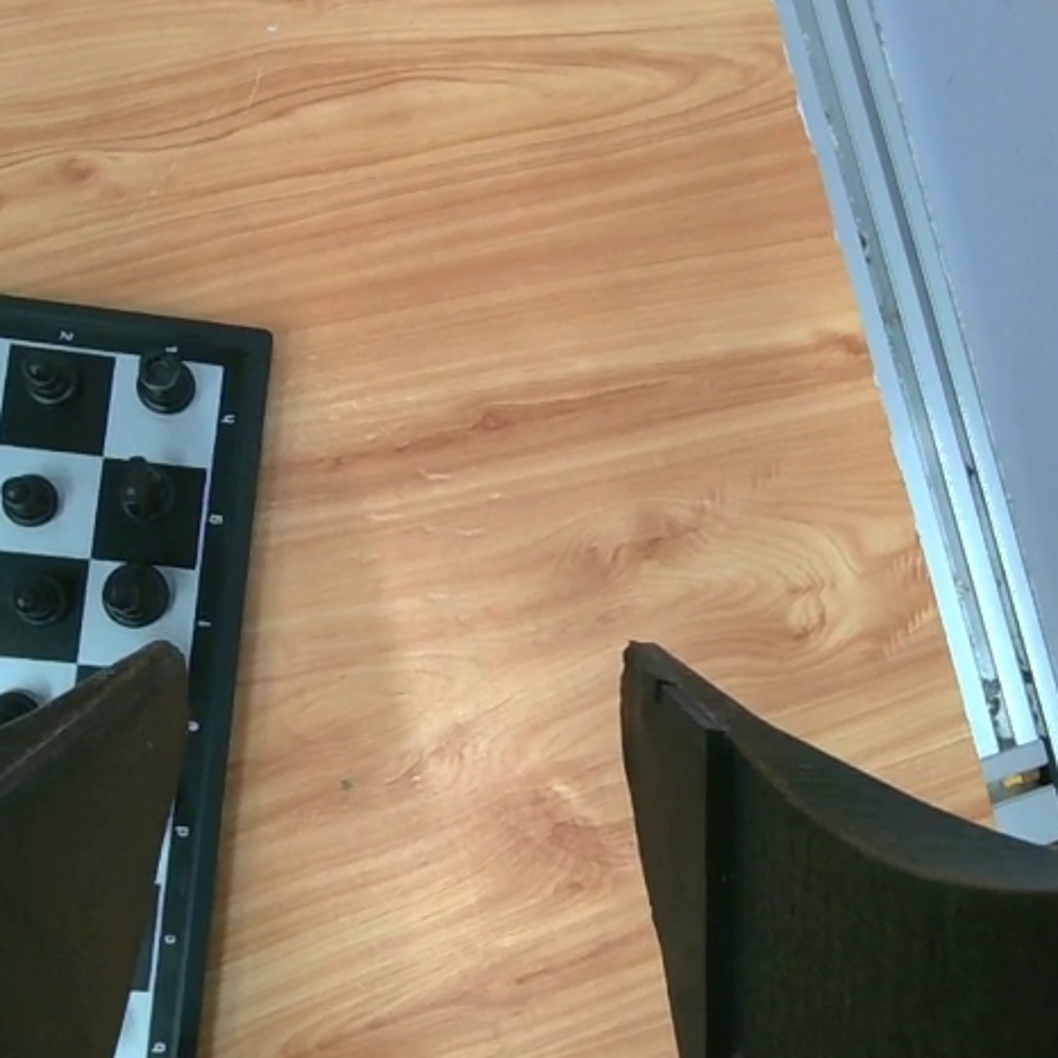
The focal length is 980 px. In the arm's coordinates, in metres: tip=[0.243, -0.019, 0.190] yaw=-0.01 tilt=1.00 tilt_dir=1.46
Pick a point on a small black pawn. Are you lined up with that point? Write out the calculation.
Small black pawn: at (164, 384)
Spot straight below the gripper: (341, 662)
Offset right in the picture ≈ -0.056 m
Offset up in the picture ≈ 0.082 m
Picture right, in the arm's axes = (cos(yaw), sin(yaw)) = (cos(-0.01), sin(-0.01)) = (1.000, -0.010)
Picture up, in the arm's axes = (-sin(yaw), cos(yaw)) = (0.010, 1.000)
Move = offset right × picture right + offset up × picture up = -0.056 × (1.000, -0.010) + 0.082 × (0.010, 1.000) = (-0.055, 0.083) m
New position = tip + move = (0.243, -0.019) + (-0.055, 0.083) = (0.188, 0.064) m
Distance to move = √((-0.055)² + 0.083²) = 0.100 m
Lined up (within 0.02 m)? 0.100 ≥ 0.02, so no
